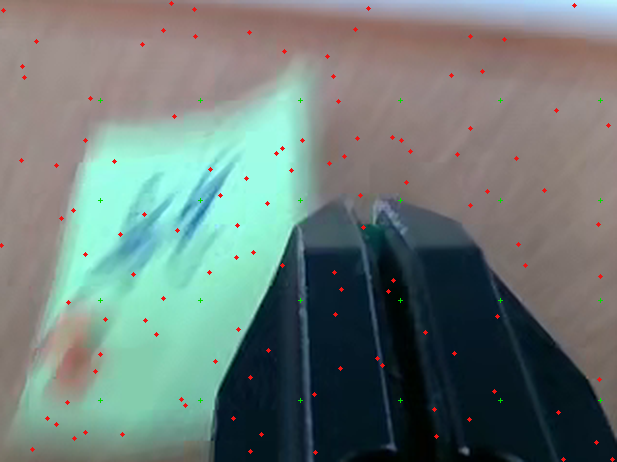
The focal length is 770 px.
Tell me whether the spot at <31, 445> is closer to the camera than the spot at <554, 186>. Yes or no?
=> Yes.
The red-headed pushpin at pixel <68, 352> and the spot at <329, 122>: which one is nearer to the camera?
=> The red-headed pushpin at pixel <68, 352>.
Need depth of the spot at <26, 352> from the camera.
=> 0.130 m.
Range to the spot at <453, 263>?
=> 0.077 m.
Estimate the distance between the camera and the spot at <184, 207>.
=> 0.151 m.
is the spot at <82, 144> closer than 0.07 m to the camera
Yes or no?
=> No.
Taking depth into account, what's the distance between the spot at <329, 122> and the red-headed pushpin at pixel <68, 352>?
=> 0.075 m.
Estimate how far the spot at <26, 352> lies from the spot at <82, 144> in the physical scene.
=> 0.057 m.
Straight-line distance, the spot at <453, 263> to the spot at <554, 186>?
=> 0.084 m.
